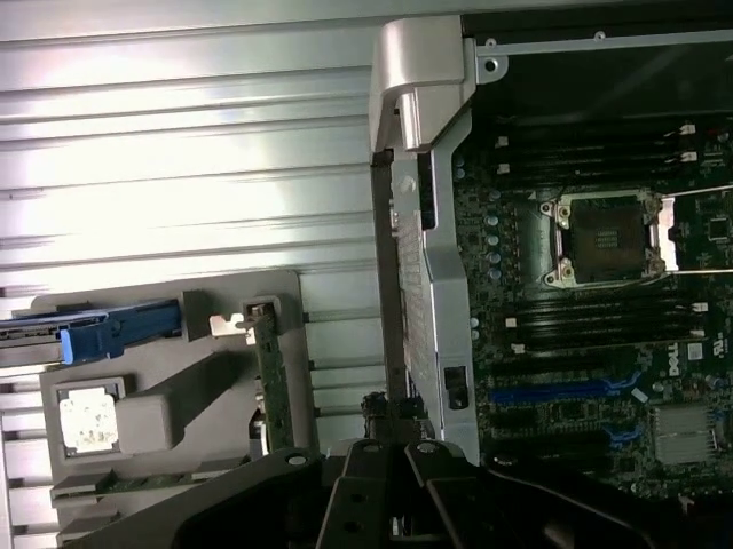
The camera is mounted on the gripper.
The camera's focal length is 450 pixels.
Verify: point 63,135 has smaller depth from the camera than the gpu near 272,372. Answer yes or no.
no
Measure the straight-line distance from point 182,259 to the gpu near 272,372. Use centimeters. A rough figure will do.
13 centimetres
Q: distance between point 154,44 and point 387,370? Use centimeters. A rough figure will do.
33 centimetres
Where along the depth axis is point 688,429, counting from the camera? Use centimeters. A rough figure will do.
35 centimetres
